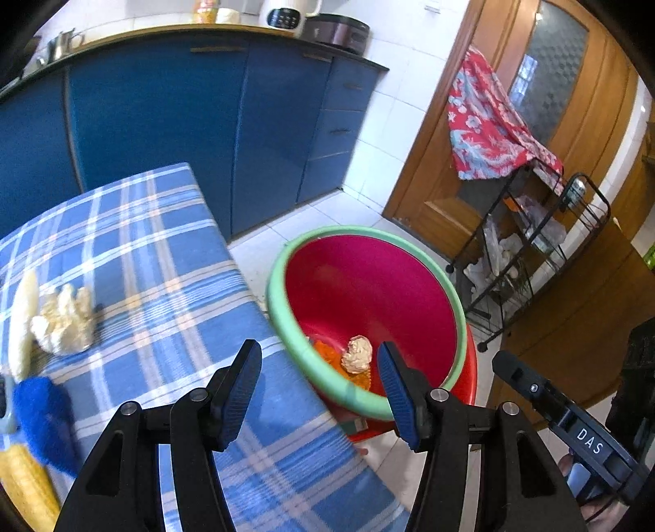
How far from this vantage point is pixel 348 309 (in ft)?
1.41

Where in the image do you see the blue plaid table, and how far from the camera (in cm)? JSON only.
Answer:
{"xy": [164, 254], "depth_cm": 20.3}

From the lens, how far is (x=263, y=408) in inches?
5.78

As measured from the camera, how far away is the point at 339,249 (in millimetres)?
343

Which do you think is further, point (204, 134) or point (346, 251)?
point (204, 134)

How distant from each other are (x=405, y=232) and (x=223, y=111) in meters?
1.09

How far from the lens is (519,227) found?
641 millimetres

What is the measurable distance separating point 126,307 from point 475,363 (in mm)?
399

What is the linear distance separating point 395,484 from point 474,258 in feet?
3.52

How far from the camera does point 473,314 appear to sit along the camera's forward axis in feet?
3.06

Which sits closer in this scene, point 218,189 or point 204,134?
point 204,134

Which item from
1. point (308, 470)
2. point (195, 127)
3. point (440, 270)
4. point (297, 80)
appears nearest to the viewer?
point (308, 470)

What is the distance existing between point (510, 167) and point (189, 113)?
1032 mm

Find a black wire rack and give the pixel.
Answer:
(532,248)

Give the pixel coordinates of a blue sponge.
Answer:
(45,422)

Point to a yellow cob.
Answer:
[25, 487]

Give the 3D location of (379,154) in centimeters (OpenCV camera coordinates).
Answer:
(29.9, -65.3, 117.9)

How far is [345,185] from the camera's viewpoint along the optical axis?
1407 millimetres

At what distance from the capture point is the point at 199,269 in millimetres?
204

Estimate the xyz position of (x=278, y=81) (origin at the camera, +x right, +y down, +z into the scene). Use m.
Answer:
(-0.131, -0.605, 0.589)

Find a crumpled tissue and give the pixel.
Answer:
(64,317)

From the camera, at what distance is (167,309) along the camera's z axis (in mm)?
172

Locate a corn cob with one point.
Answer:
(23, 315)
